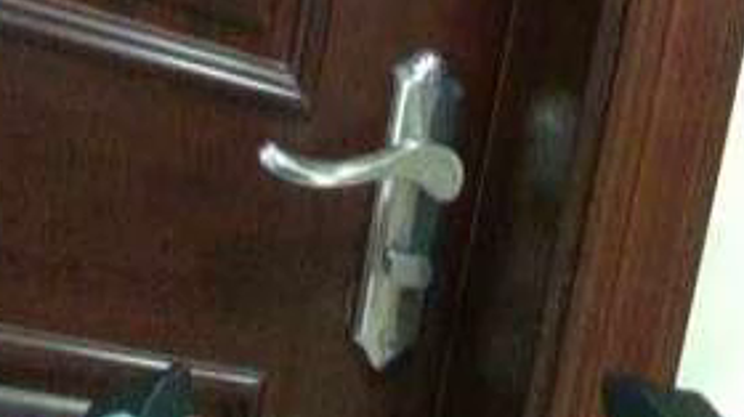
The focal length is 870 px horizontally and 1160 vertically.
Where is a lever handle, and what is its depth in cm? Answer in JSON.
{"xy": [429, 163], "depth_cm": 49.8}
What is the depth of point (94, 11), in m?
0.500
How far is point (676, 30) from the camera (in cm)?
45.8
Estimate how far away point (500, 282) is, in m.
0.527
